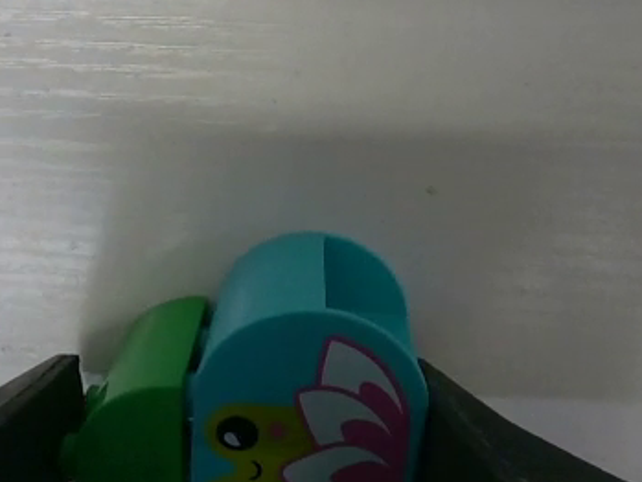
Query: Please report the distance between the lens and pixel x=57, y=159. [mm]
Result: It's 131 millimetres away.
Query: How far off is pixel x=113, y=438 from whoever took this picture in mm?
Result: It's roughly 111 millimetres from the lens.
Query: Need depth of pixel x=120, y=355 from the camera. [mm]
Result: It's 127 millimetres away.
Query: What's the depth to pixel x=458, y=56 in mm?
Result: Roughly 125 millimetres from the viewpoint.
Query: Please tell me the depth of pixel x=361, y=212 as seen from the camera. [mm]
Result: That's 136 millimetres.
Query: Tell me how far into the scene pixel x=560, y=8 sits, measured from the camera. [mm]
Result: About 122 millimetres from the camera.
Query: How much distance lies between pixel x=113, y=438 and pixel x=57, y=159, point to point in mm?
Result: Somewhere around 53 millimetres.
